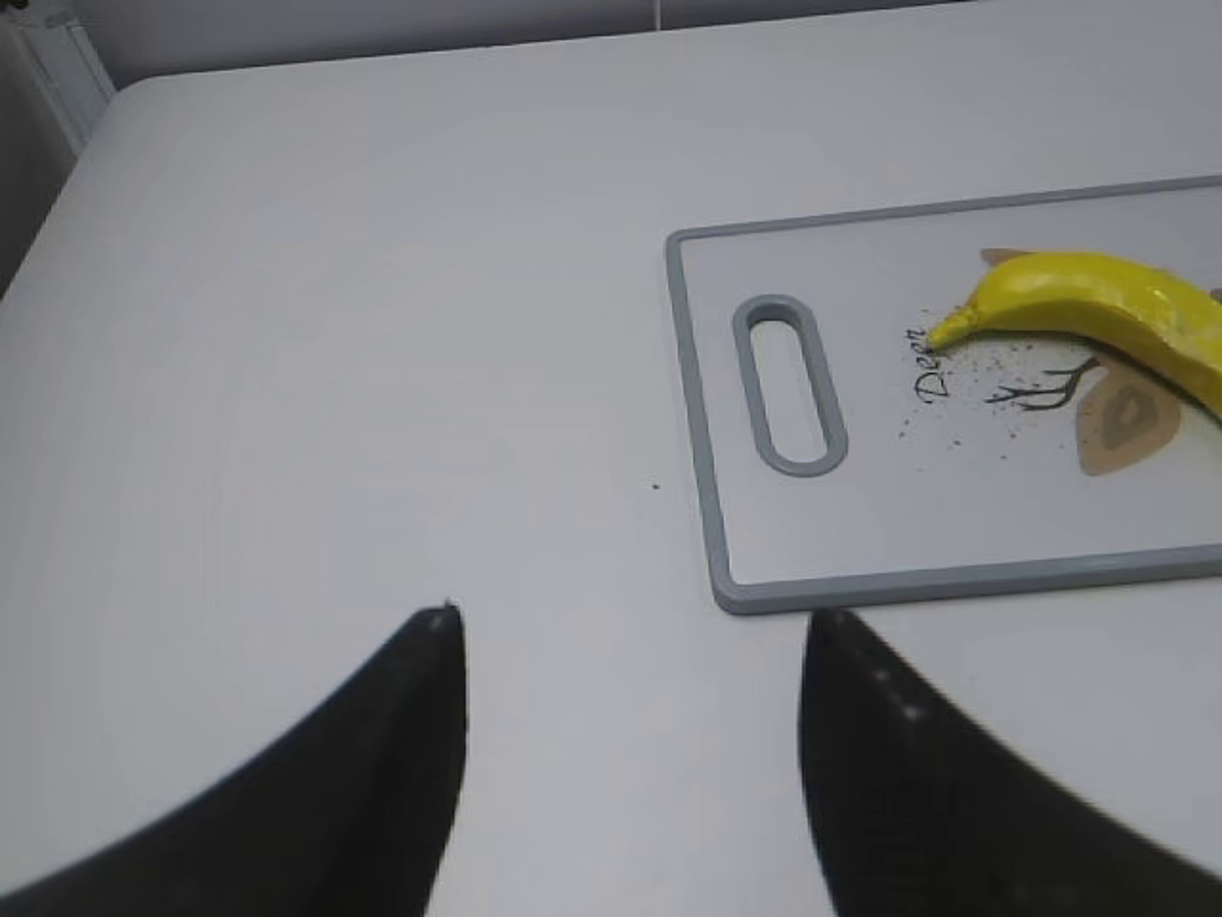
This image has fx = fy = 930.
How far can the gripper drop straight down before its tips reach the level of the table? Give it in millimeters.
The drop is 224 mm.

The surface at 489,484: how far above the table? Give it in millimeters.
It's 0 mm up.

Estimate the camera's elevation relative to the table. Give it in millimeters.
The camera is at 338 mm.

